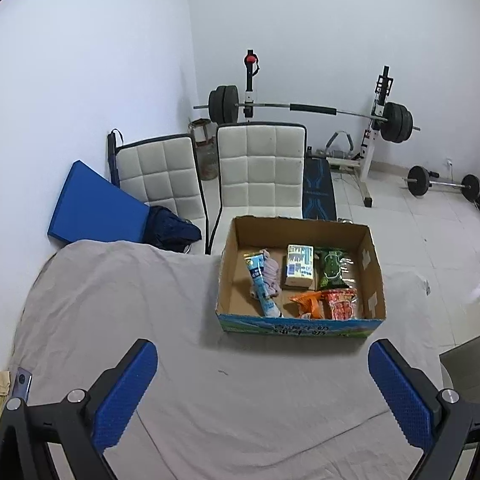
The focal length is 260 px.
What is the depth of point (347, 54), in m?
1.384
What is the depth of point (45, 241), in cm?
61.0
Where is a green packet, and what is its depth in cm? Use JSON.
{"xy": [331, 267], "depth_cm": 57.0}
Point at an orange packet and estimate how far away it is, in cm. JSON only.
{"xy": [308, 305], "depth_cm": 52.2}
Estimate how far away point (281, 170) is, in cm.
108.4
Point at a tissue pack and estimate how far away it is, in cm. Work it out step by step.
Pixel: (299, 266)
Endpoints: (298, 287), (301, 245)
Apparent size = sqrt((301 - 298)**2 + (287 - 245)**2) = 42 px
Physical size ~ 9.8 cm
Depth = focal length * physical size / apparent size = 260 * 9.8 / 42 = 60.7 cm
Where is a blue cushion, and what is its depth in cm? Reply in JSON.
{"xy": [94, 205], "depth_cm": 76.9}
